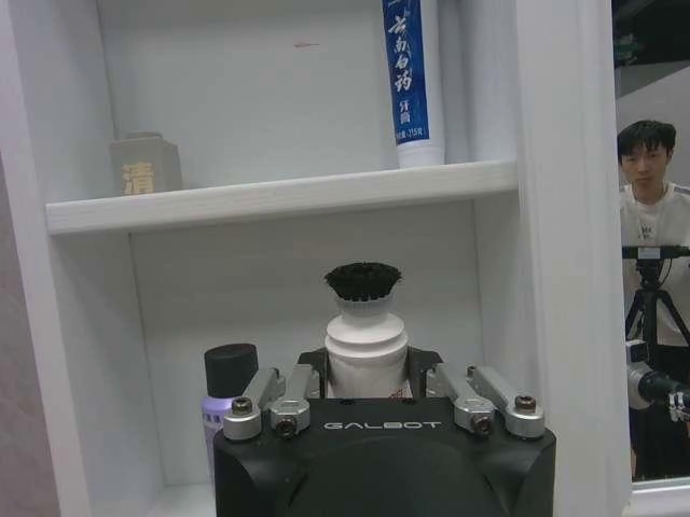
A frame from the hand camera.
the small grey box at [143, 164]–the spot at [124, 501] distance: 8.4 in
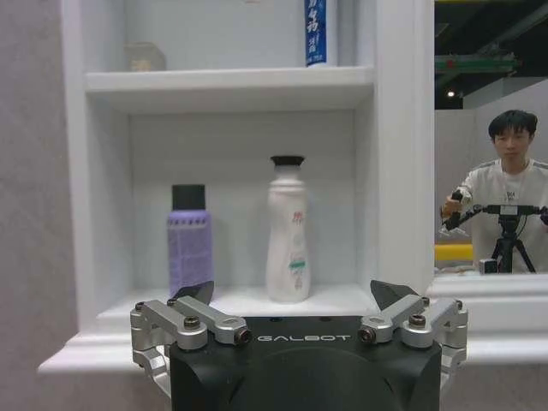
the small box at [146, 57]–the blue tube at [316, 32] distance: 6.8 in
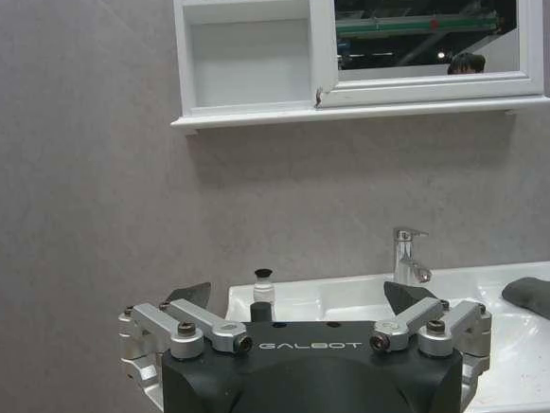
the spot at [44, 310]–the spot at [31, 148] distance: 12.7 in
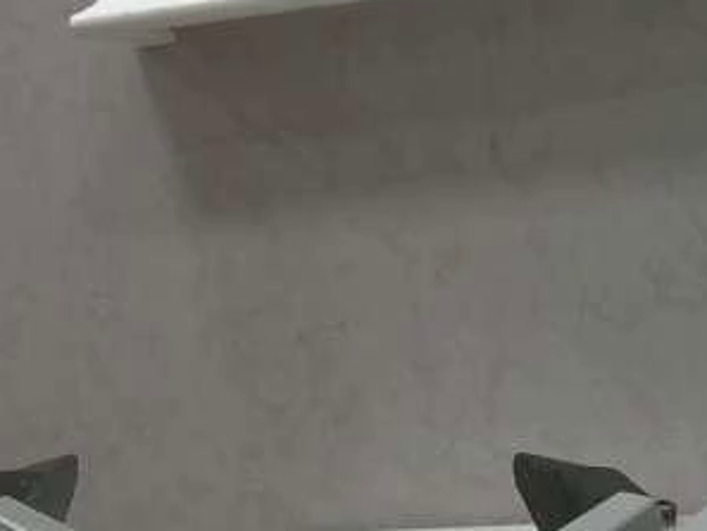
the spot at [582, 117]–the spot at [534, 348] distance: 6.2 in
